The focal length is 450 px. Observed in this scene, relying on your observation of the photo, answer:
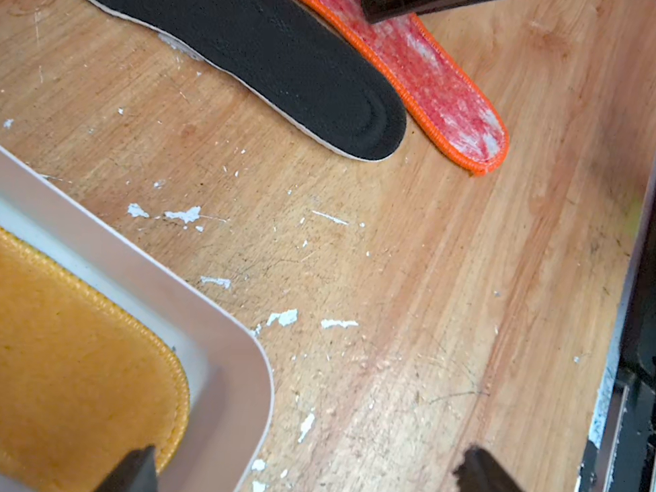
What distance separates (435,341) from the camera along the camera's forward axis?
9.37 inches

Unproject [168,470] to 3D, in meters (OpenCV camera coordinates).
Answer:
(-0.062, 0.080, 0.175)

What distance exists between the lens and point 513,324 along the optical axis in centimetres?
26.0

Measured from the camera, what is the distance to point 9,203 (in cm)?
17.4

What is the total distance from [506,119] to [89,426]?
28.7cm

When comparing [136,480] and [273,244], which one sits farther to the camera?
[273,244]

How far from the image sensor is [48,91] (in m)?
0.20

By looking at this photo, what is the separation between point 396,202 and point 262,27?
119 mm

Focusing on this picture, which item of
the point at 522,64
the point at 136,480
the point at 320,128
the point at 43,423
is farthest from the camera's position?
the point at 522,64

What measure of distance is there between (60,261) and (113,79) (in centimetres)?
8.7

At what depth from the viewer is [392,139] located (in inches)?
10.18

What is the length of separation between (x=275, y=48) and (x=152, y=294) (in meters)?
0.14

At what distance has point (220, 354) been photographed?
18.4 cm

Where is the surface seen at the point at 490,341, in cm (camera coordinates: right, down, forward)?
(8.6, 4.7, 25.1)

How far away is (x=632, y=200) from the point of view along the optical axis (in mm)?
330

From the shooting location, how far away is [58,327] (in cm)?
16.6

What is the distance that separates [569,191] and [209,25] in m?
0.25

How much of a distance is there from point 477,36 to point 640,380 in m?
0.23

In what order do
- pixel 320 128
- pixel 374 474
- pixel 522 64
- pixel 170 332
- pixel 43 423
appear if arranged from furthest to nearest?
pixel 522 64
pixel 320 128
pixel 374 474
pixel 170 332
pixel 43 423

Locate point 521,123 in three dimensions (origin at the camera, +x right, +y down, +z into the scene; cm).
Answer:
(13.0, -7.9, 31.0)

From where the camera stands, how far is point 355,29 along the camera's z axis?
273 mm

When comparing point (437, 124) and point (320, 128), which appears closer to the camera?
point (320, 128)

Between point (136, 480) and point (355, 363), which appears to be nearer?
point (136, 480)
